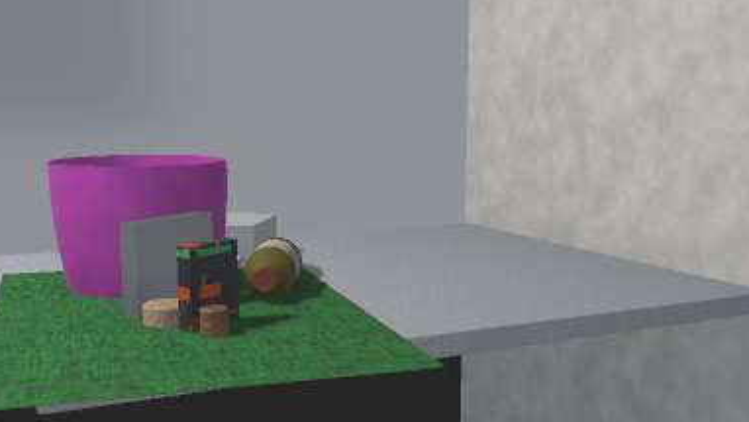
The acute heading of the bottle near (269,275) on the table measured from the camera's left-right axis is 88 degrees.
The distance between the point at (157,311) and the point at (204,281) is 2.5 in.
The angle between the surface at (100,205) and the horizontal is 88 degrees.
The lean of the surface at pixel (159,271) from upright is 0 degrees.
